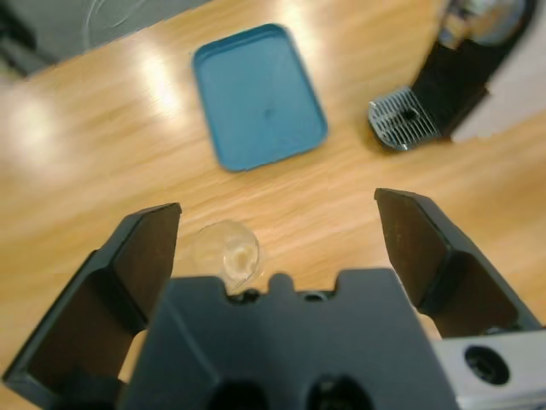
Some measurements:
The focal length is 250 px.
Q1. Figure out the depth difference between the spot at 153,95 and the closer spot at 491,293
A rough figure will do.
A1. 36 cm.

